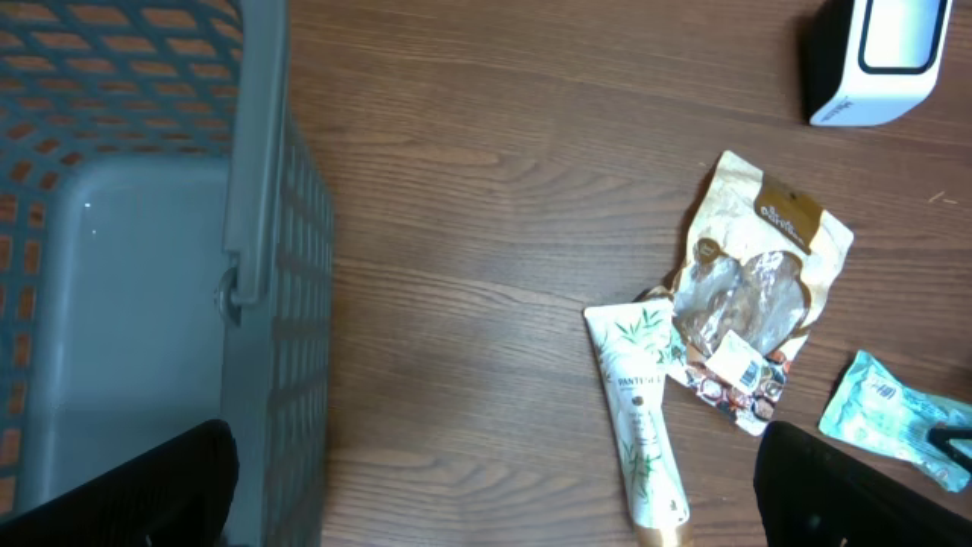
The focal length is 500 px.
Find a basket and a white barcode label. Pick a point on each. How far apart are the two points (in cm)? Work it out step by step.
Basket: pixel (167, 225), depth ≈ 44.0 cm
White barcode label: pixel (737, 362), depth ≈ 43.5 cm
Offset across the image ≈ 52.4 cm
Depth offset = 44.0 - 43.5 = 0.5 cm
Straight-line distance = √(offset across the image² + depth offset²) = √(52.4² + 0.5²) = 52.4 cm
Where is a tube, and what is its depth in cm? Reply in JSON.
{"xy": [640, 347], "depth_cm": 43.0}
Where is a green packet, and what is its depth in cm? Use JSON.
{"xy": [883, 417], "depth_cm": 45.6}
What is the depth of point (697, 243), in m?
0.453
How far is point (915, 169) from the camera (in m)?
0.499
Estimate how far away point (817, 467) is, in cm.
7.4
